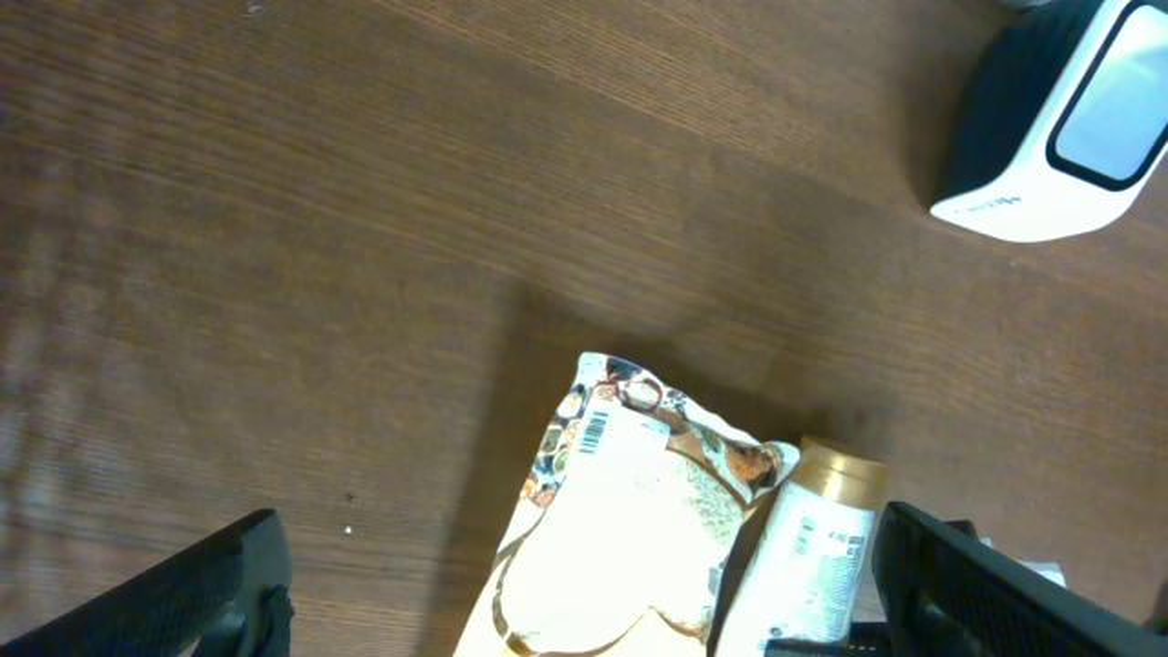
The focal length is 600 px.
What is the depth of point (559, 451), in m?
0.30
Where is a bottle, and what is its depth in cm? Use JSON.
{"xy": [796, 590], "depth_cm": 32.6}
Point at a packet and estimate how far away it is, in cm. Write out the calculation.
Location: (650, 477)
Edges: (518, 496), (716, 590)
Size in the image = sqrt((716 - 518)**2 + (590 - 496)**2) = 219 px
Real size ~ 11.6 cm
Distance = focal length * real size / size in the image = 600 * 11.6 / 219 = 31.8 cm
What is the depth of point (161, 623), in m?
0.07
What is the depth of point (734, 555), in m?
0.35
